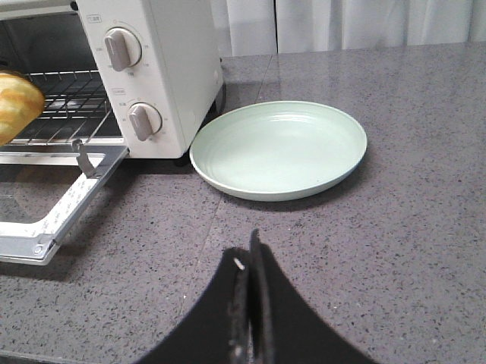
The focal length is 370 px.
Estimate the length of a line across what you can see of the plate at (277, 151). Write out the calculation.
True size ≈ 18.7 cm
Opposite edges: (190, 150), (364, 150)
Apparent size = 364 - 190 = 174 px
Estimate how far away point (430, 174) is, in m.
0.38
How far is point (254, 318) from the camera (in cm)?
9.6
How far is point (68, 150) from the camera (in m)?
0.43
